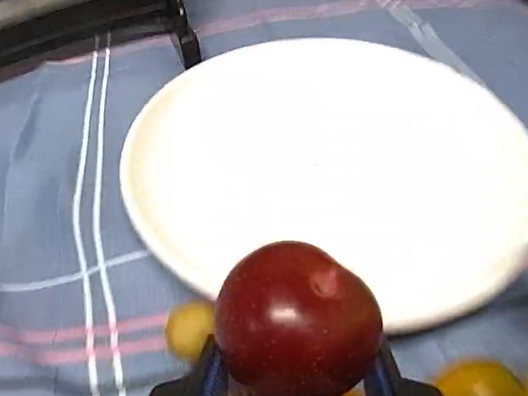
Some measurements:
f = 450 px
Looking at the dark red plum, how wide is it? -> 39 mm.
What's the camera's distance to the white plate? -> 291 mm.
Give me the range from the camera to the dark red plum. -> 95 mm.
